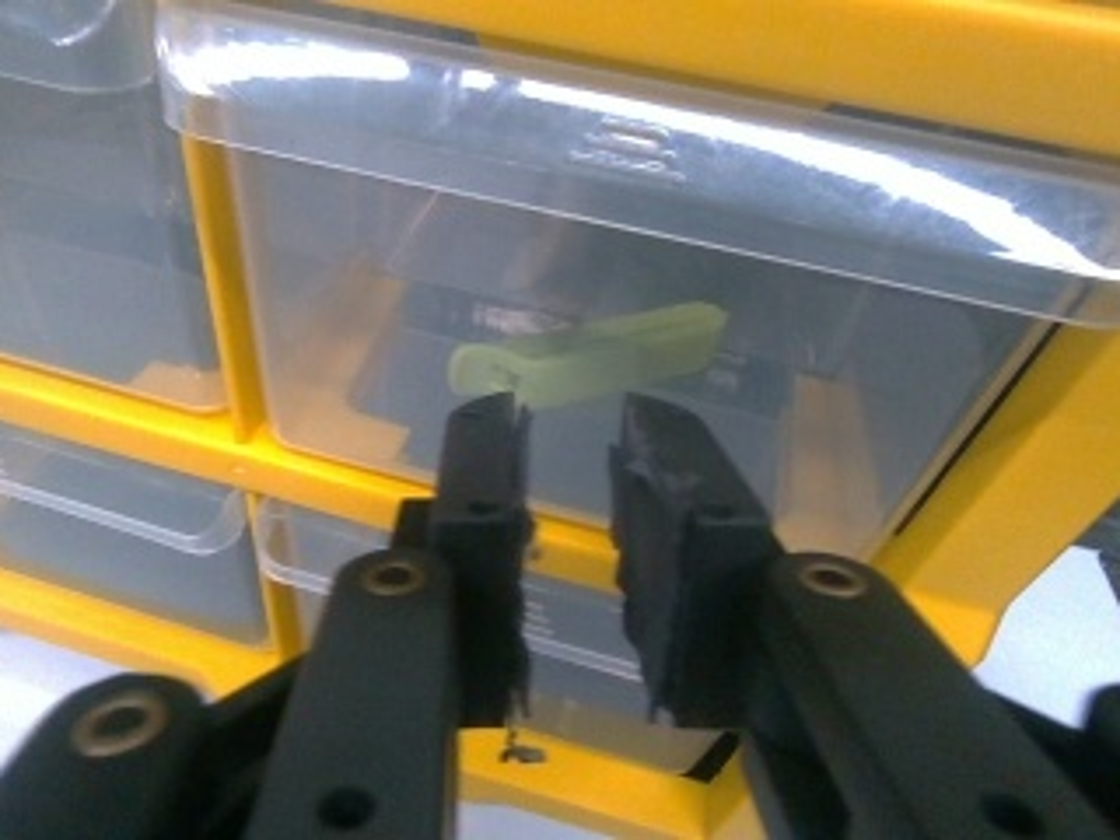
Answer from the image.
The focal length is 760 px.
The drawer near x=589, y=698 is the goal; which way does the light green clip near x=603, y=358 move relative to the camera: farther or closer? farther
vertically in the picture, does the drawer near x=589, y=698 go down or up to reach the light green clip near x=603, y=358? up
